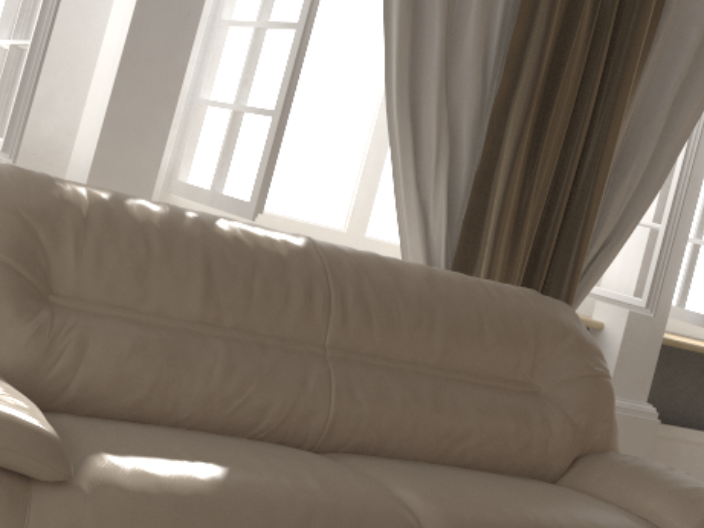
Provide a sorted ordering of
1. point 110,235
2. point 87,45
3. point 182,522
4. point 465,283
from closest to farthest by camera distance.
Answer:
point 182,522
point 110,235
point 465,283
point 87,45

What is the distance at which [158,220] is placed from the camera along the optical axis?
119 inches

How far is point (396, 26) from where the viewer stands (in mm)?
3957

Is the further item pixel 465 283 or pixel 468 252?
pixel 468 252

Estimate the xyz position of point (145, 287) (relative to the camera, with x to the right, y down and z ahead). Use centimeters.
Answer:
(-43, 5, 293)

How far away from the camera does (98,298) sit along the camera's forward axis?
9.44ft

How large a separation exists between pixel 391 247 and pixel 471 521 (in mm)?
2400

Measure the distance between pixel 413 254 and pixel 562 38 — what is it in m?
0.82

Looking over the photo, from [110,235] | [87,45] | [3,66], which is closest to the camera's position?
[110,235]

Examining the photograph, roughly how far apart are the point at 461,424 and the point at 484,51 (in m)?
1.37

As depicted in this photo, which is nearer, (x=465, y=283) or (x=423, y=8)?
(x=465, y=283)

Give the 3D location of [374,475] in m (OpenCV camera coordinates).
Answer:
(0.05, 0.44, 2.88)

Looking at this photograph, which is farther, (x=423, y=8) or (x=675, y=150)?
(x=675, y=150)

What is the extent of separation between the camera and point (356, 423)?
10.2 ft

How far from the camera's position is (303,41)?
13.1 feet

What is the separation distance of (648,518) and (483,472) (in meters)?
0.40

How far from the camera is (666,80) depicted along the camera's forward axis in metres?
4.47

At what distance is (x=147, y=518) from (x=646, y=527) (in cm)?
123

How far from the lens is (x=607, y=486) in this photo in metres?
3.29

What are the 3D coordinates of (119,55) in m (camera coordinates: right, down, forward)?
(-0.67, -0.60, 3.98)

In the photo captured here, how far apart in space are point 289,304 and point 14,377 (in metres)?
0.65

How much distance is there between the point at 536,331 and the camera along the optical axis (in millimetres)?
3484

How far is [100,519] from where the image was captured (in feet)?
7.53
